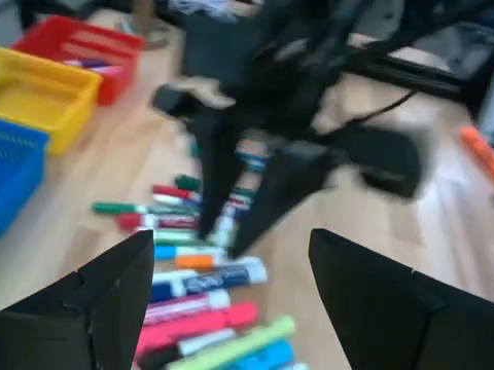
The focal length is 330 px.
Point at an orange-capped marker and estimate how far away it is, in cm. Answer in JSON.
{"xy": [481, 148], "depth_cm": 51.9}
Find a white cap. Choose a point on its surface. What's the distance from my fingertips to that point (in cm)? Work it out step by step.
Where the fingertips would meet: pixel (235, 246), depth ≈ 11.0 cm
White cap: pixel (192, 344), depth ≈ 28.1 cm
Forward = object depth − fingertip depth = 28.1 − 11.0 = 17.1 cm
Right of the fingertips ≈ -2.0 cm
Down from the fingertips ≈ 11.3 cm
Distance = √(forward² + right² + down²) = √(17.1² + (-2.0)² + 11.3²) = 20.6 cm
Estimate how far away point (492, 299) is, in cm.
36.4
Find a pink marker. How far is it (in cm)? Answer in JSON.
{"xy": [183, 307], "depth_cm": 29.3}
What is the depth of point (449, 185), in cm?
47.2
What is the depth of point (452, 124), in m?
0.572
